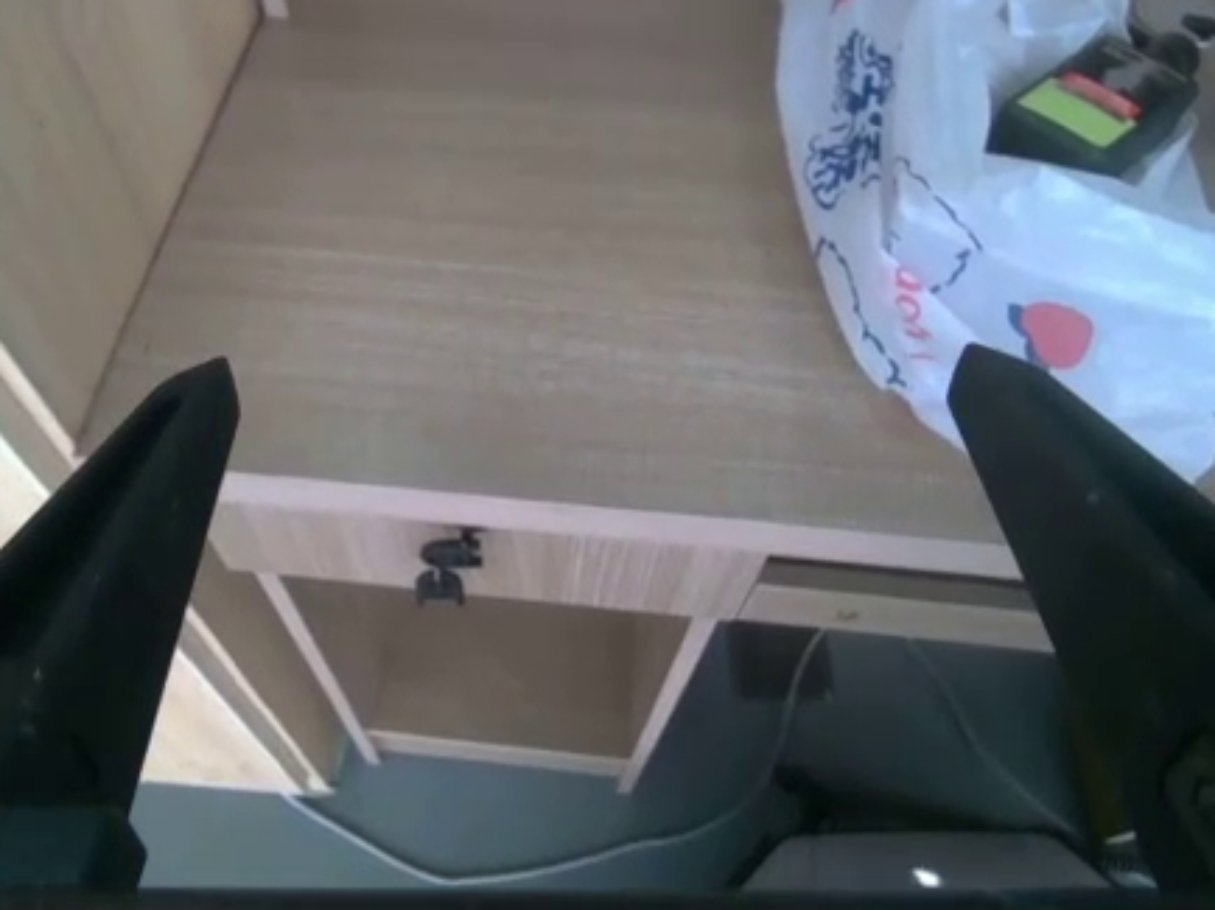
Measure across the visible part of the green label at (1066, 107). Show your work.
Physical size ≈ 4.8 cm
Edges: (1032, 89), (1118, 136)
Size in pixels = √((1118 - 1032)² + (136 - 89)²) = 98 px
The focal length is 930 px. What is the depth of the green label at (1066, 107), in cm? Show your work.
Depth = focal length · physical size / size in pixels = 930 · 4.8 / 98 = 45.6 cm
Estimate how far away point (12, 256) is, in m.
0.345
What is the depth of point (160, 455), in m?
0.106
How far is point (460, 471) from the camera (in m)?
0.392
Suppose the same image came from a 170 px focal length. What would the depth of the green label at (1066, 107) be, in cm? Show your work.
Depth = focal length · physical size / size in pixels = 170 · 4.8 / 98 = 8.3 cm
